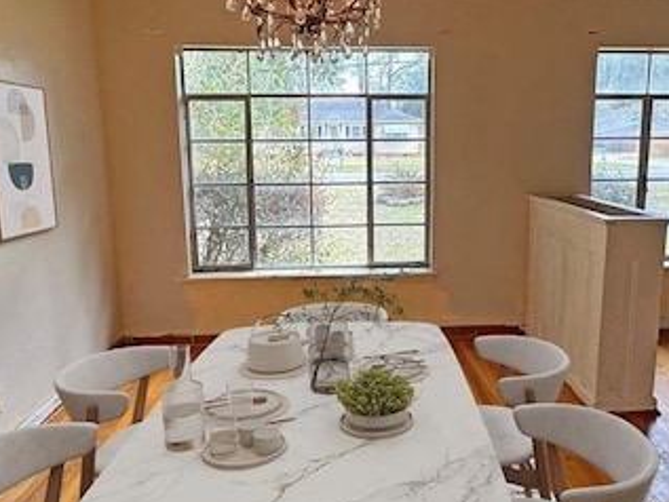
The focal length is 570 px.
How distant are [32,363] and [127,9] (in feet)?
7.75

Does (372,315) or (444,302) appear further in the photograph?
(444,302)

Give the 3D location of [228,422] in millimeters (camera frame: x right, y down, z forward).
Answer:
(-248, 416, 1454)

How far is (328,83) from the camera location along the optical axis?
13.5 feet

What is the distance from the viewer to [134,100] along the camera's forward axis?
13.4 feet

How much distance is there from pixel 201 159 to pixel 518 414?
3270mm

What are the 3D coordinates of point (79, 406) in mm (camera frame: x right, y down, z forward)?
(-764, 466, 1852)

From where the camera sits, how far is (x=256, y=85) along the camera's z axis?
4.12 m

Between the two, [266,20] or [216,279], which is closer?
[266,20]

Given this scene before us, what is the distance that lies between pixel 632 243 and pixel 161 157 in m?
3.12

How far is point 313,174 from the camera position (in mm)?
4268

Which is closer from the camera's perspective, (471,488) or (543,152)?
(471,488)

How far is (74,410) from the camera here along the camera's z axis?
1850 mm

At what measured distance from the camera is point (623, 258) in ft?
9.54

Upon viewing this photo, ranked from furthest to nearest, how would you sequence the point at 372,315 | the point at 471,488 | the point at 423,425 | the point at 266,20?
the point at 372,315 > the point at 266,20 > the point at 423,425 > the point at 471,488

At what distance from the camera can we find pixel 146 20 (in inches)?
157

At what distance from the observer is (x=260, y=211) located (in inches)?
171

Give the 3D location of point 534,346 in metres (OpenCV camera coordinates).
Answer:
(0.75, 0.35, 2.07)

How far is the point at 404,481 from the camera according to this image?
1236 millimetres

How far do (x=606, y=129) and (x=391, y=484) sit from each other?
12.5ft

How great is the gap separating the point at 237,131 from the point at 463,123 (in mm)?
1643

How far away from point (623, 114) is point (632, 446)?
3506 millimetres

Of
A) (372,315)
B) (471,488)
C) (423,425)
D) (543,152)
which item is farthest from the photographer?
(543,152)
